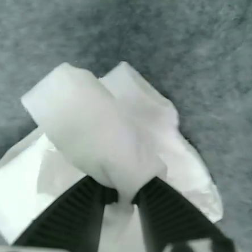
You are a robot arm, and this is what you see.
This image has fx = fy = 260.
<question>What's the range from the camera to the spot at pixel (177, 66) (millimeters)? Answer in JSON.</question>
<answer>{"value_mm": 189}</answer>
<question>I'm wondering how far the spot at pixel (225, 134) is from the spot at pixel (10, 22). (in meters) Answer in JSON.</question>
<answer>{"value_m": 0.180}</answer>
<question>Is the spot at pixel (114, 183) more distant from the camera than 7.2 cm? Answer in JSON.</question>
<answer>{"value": true}</answer>
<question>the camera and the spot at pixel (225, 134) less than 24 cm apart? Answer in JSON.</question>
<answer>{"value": true}</answer>
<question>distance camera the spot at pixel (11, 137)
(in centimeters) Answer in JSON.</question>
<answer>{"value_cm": 20.0}</answer>
